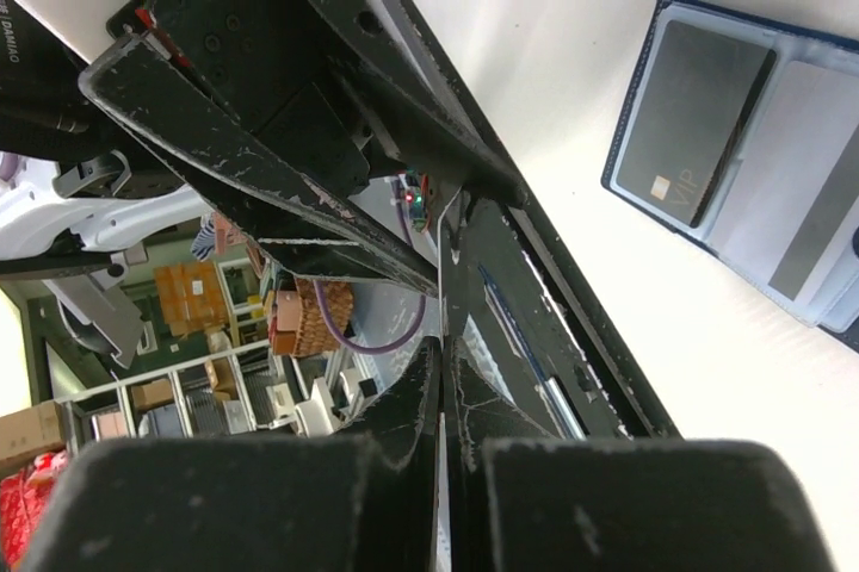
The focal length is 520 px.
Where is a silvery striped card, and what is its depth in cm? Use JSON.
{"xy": [834, 137], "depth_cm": 19.2}
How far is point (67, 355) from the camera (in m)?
3.823
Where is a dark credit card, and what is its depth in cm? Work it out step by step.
Position in the image: (711, 68)
Opposite edges: (650, 202), (724, 36)
Size in the image = sqrt((724 - 650)^2 + (202 - 36)^2) = 182 px
Actual size ≈ 8.3 cm
Distance from the camera = focal length * actual size / size in the image = 520 * 8.3 / 182 = 23.7 cm
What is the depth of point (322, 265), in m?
0.205
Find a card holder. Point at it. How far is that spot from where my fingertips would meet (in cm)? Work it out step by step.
Where the fingertips would meet: at (441, 346), depth ≈ 15.0 cm
Card holder: at (785, 140), depth ≈ 20.8 cm
Forward = object depth - fingertip depth = 20.8 - 15.0 = 5.8 cm
Right of the fingertips ≈ 13.9 cm
Down from the fingertips ≈ -7.7 cm
Total distance = sqrt(forward^2 + right^2 + down^2) = sqrt(5.8^2 + 13.9^2 + (-7.7)^2) = 16.9 cm
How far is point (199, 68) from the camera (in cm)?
16.1
